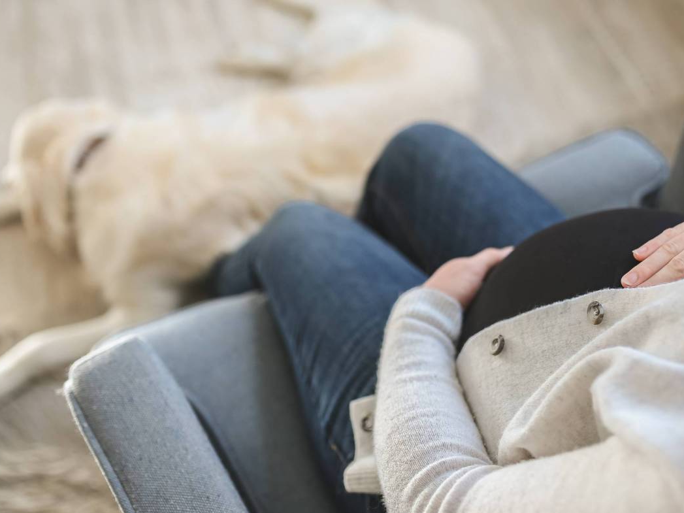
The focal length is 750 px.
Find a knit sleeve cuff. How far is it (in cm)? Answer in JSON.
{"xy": [428, 310], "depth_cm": 88.1}
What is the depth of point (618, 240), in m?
0.824
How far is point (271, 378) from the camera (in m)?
1.072
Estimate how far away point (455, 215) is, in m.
1.116
